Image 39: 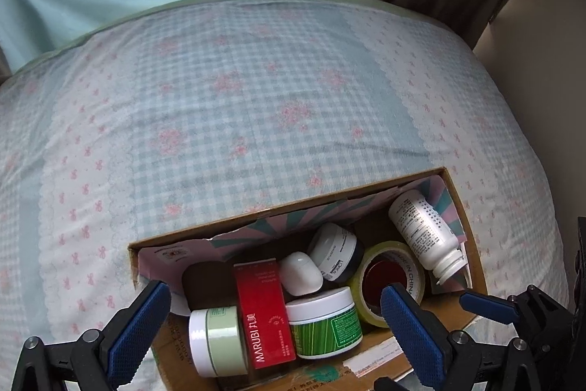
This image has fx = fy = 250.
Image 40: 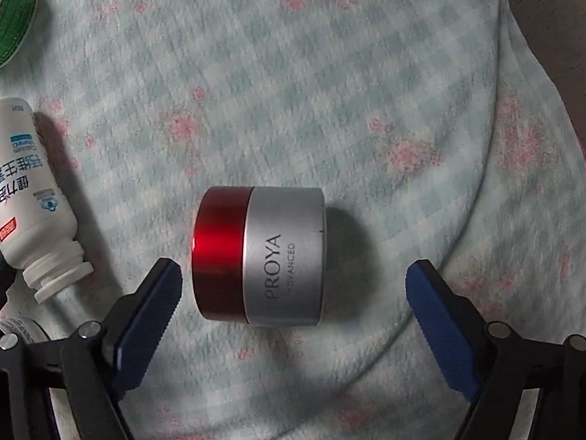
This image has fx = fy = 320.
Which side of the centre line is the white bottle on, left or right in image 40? left
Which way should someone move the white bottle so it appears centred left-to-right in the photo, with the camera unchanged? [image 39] left
